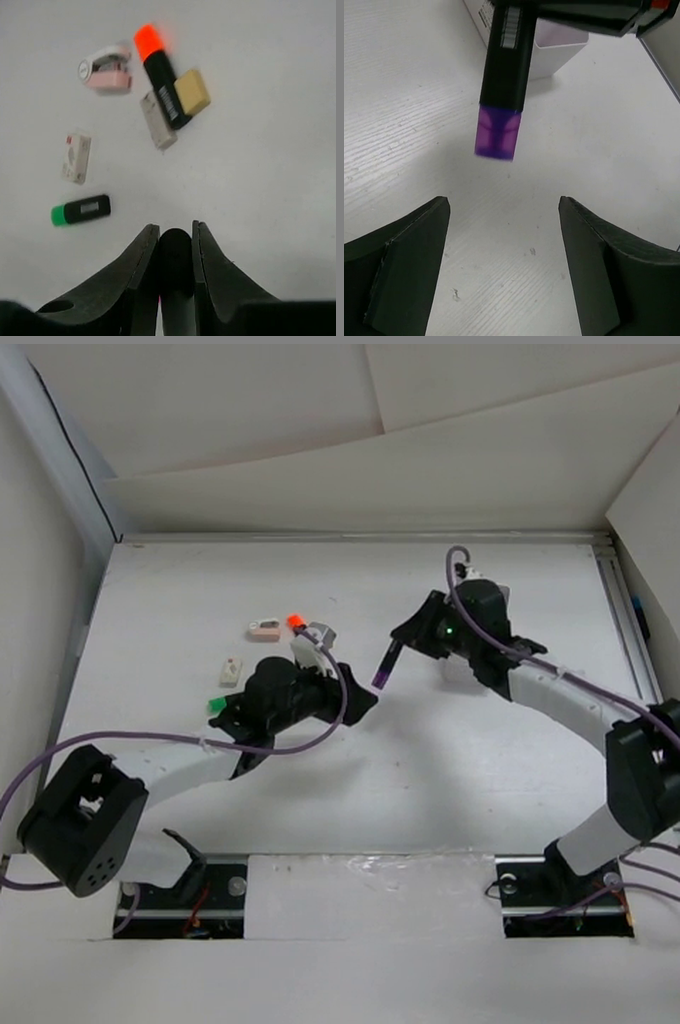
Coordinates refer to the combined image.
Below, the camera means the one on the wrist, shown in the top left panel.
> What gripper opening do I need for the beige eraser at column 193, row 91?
0.025 m
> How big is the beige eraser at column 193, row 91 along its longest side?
0.035 m
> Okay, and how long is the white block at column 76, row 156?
0.057 m
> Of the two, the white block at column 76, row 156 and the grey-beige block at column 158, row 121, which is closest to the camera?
the grey-beige block
